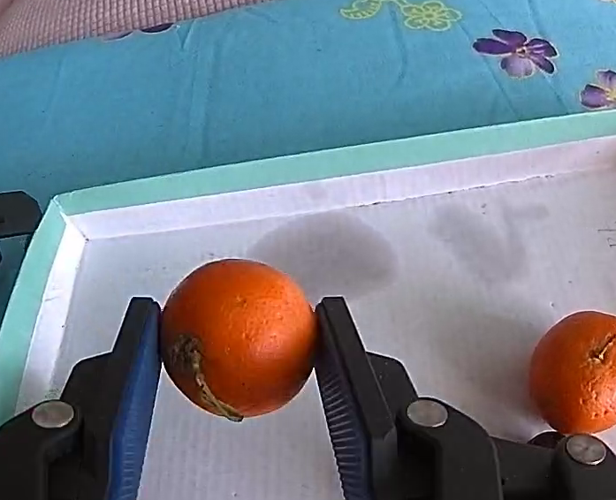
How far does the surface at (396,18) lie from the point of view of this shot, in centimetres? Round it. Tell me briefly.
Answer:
The surface at (396,18) is at a depth of 30 cm.
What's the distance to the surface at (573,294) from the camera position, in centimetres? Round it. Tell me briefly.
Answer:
The camera is separated from the surface at (573,294) by 19 cm.
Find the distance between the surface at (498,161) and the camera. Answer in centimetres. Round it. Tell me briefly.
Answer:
The surface at (498,161) is at a depth of 21 cm.
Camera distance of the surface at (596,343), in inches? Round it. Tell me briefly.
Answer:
Seen from the camera, the surface at (596,343) lies at a depth of 6 in.
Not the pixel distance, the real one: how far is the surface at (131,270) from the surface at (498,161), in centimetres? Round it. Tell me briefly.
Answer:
Measured point to point, the surface at (131,270) and the surface at (498,161) are 16 cm apart.
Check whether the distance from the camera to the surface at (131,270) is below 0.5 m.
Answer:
yes
